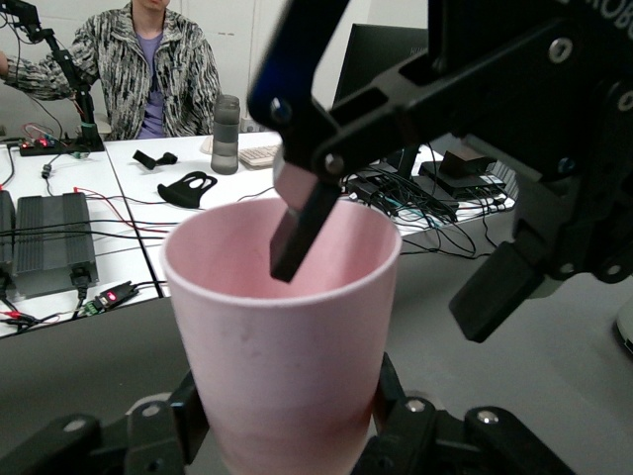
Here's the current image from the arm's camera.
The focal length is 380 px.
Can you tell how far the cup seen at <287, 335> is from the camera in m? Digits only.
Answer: 0.09
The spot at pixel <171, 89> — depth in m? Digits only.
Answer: 1.49
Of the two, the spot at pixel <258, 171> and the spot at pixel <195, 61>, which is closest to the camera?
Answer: spot at pixel <258, 171>
